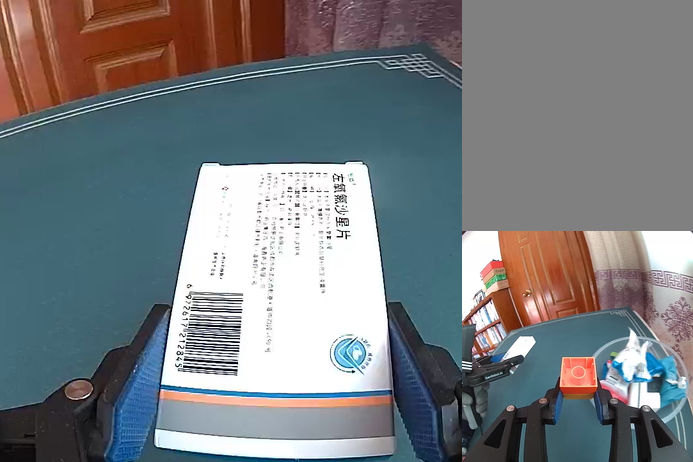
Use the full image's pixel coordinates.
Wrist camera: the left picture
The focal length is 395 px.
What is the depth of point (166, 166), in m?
0.318
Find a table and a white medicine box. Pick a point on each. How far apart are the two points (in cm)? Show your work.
Table: pixel (22, 244), depth: about 25.1 cm
White medicine box: pixel (278, 302), depth: about 11.1 cm
Difference across the image: about 19.4 cm
Depth difference = 25.1 - 11.1 = 14.0 cm
Distance = sqrt(difference across the image^2 + depth difference^2) = sqrt(19.4^2 + 14.0^2) = 23.9 cm
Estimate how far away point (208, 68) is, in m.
0.818
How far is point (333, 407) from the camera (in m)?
0.092
